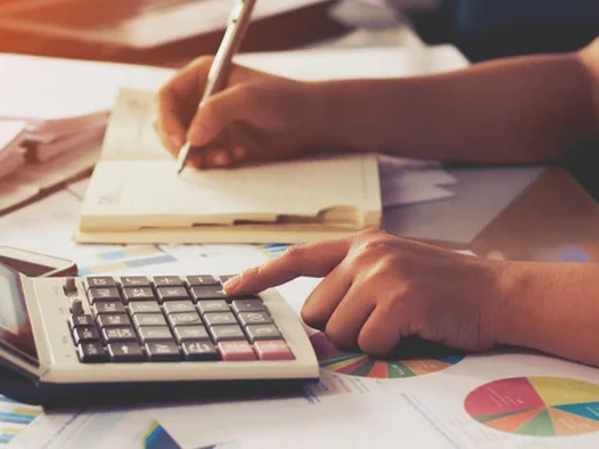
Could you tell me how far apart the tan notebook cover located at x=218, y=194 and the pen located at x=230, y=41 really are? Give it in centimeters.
~10.8 cm.

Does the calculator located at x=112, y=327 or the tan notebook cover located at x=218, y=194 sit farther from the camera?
The tan notebook cover.

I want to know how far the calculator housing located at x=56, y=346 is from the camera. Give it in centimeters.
~66.2 cm.

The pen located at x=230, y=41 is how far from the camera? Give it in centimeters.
~91.8 cm.

